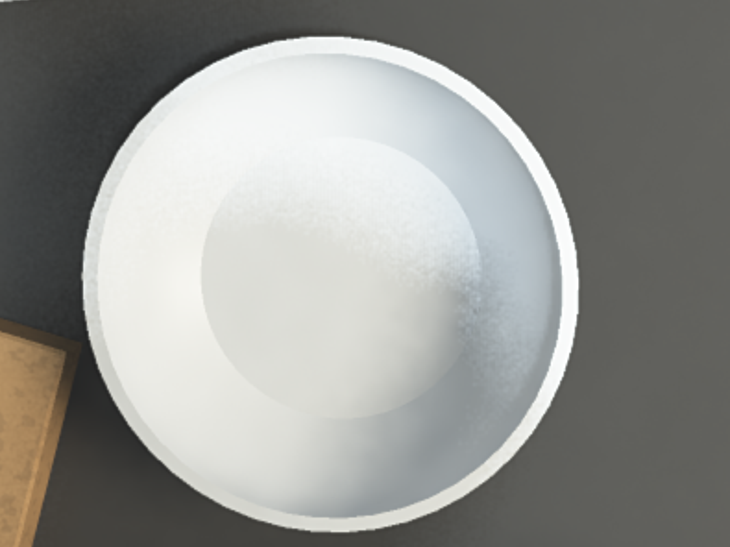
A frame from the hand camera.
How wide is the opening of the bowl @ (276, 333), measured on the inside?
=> 0.091 m
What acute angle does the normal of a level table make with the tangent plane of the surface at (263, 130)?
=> 51°
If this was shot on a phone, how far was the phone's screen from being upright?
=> 82°
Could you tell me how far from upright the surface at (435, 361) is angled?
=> 90°
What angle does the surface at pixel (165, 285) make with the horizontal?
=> 41°
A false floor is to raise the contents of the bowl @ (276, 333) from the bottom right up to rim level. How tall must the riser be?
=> 0.022 m
